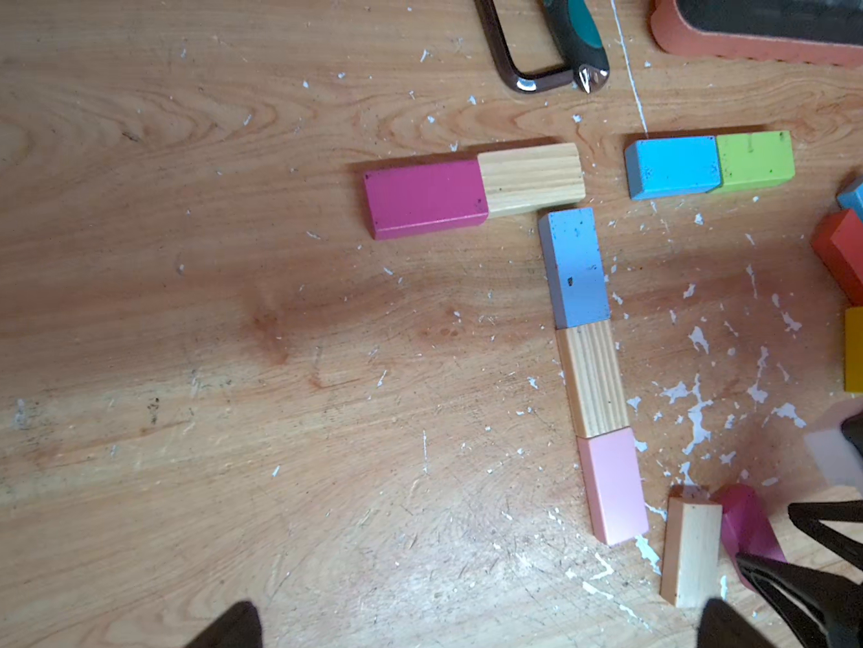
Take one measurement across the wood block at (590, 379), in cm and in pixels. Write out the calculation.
True size ~ 3.2 cm
Opposite edges: (566, 385), (619, 374)
Size in the image = sqrt((619 - 566)**2 + (385 - 374)**2) = 54 px
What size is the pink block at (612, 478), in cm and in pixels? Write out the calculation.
True size ~ 5.9 cm
Opposite edges: (604, 434), (624, 540)
Size in the image = sqrt((624 - 604)**2 + (540 - 434)**2) = 108 px
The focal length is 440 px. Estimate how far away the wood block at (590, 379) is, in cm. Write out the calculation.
Depth = focal length * true size / size in the image = 440 * 3.2 / 54 = 26.1 cm
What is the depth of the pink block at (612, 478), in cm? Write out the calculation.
Depth = focal length * true size / size in the image = 440 * 5.9 / 108 = 24.0 cm
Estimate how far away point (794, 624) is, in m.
0.252
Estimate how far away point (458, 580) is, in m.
0.240
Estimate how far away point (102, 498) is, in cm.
19.5
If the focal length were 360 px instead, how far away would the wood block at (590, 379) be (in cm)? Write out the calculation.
Depth = focal length * true size / size in the image = 360 * 3.2 / 54 = 21.3 cm
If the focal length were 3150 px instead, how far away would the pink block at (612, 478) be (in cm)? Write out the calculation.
Depth = focal length * true size / size in the image = 3150 * 5.9 / 108 = 172.1 cm
